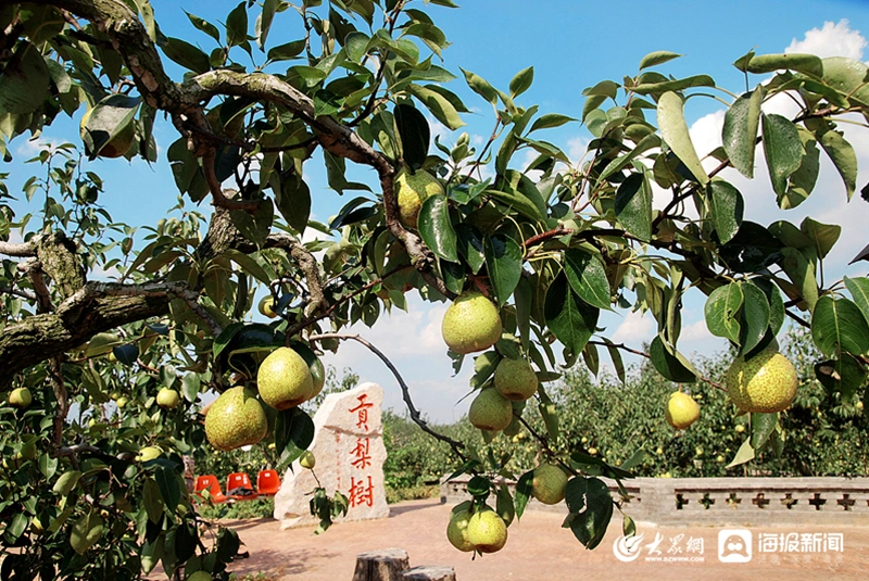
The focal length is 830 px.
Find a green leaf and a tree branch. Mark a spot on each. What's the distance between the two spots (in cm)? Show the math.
Green leaf: pixel (679, 134), depth ≈ 85.6 cm
Tree branch: pixel (403, 391), depth ≈ 118.9 cm
Difference in the image plane ≈ 42.9 cm
Depth difference = 118.9 - 85.6 = 33.3 cm
Straight-line distance = sqrt(difference in the image plane^2 + depth difference^2) = sqrt(42.9^2 + 33.3^2) = 54.3 cm
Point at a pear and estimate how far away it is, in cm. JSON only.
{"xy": [763, 382], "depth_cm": 98.1}
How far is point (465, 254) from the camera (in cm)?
98.8
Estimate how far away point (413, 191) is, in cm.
103.4
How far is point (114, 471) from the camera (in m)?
1.625
